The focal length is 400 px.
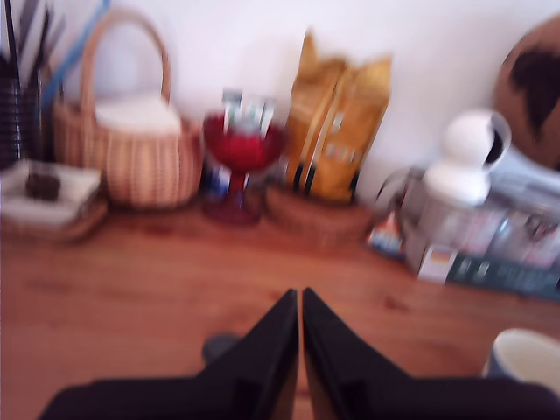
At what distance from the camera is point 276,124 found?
2.017ft

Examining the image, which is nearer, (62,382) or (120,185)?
(62,382)

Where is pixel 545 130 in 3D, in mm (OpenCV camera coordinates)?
(351, -104, 532)

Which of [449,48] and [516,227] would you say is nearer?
[516,227]

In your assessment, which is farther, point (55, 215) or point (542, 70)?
point (542, 70)

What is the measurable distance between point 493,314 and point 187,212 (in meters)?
0.440

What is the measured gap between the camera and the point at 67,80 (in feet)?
2.062

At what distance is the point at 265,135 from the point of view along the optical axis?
58.1 cm

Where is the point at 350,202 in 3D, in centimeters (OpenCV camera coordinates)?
(11.5, -1.0, 67.8)

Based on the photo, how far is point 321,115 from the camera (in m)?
0.604

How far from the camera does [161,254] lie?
478 millimetres

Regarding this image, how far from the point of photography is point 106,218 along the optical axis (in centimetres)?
52.9

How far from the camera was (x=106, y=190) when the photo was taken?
53.1 cm

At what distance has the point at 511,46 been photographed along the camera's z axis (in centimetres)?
64.1

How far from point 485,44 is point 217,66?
1.423 feet

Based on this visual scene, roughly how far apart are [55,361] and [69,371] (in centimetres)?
1.5

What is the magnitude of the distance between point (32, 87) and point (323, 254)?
45.2 centimetres

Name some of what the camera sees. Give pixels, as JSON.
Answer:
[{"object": "capsule", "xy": [219, 347]}]
